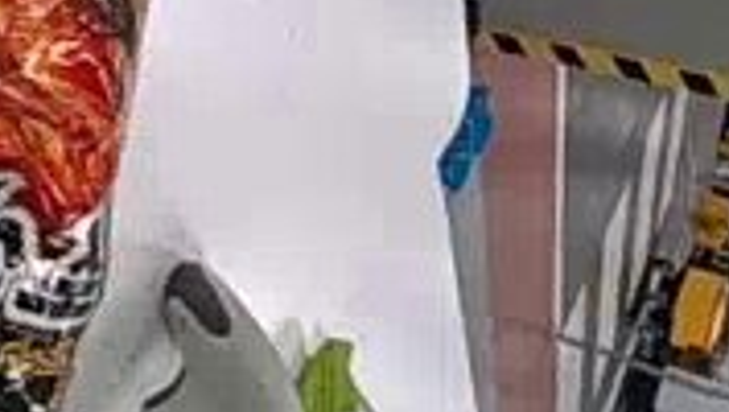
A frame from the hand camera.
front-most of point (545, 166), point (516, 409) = point (545, 166)
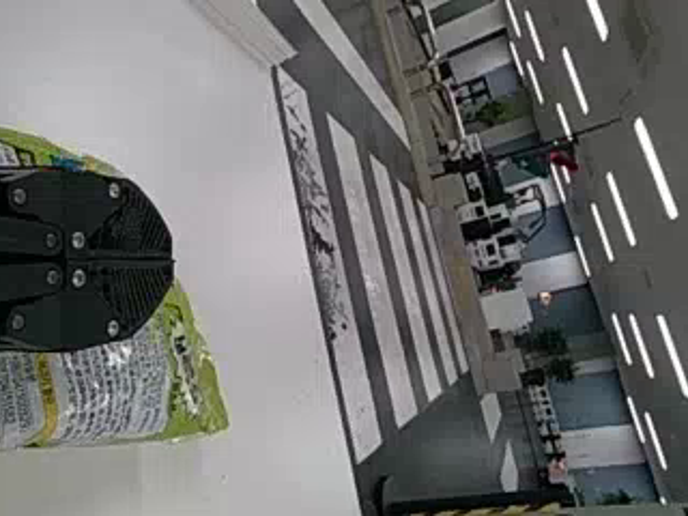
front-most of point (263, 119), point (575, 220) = point (263, 119)
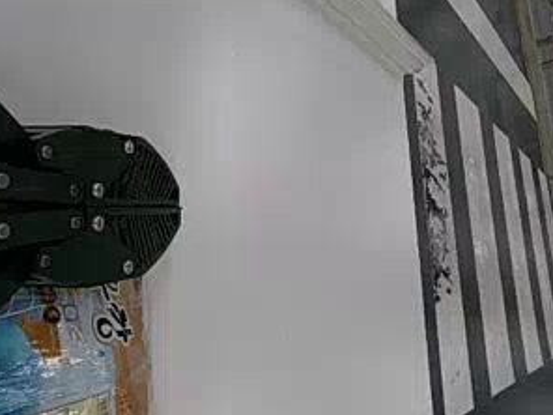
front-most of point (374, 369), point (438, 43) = point (374, 369)
